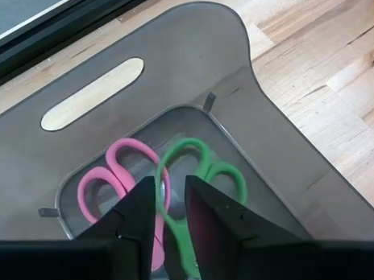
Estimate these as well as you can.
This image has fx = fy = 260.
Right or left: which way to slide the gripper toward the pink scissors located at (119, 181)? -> left
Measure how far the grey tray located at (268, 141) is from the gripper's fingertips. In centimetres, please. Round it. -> 10 cm
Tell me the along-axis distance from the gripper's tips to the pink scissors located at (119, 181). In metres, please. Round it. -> 0.05 m
